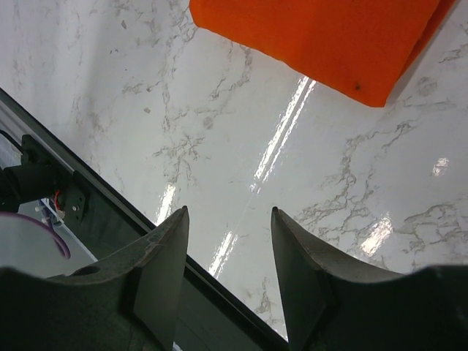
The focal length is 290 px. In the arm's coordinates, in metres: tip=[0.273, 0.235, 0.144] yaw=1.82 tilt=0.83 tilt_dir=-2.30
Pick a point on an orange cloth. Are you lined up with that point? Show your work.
Orange cloth: at (353, 45)
Going straight down, the gripper lands at: (306, 172)
Gap right in the image ≈ 0.038 m
Gap up in the image ≈ 0.099 m
Image right, in the arm's axes = (cos(yaw), sin(yaw)) = (cos(1.82), sin(1.82)) = (-0.247, 0.969)
Image up, in the arm's axes = (-sin(yaw), cos(yaw)) = (-0.969, -0.247)
Move = gap right × image right + gap up × image up = 0.038 × (-0.247, 0.969) + 0.099 × (-0.969, -0.247) = (-0.105, 0.012) m
Target = tip + move = (0.273, 0.235) + (-0.105, 0.012) = (0.168, 0.247) m
Distance to move = √((-0.105)² + 0.012²) = 0.106 m
Lined up (within 0.02 m)? 0.106 ≥ 0.02, so no
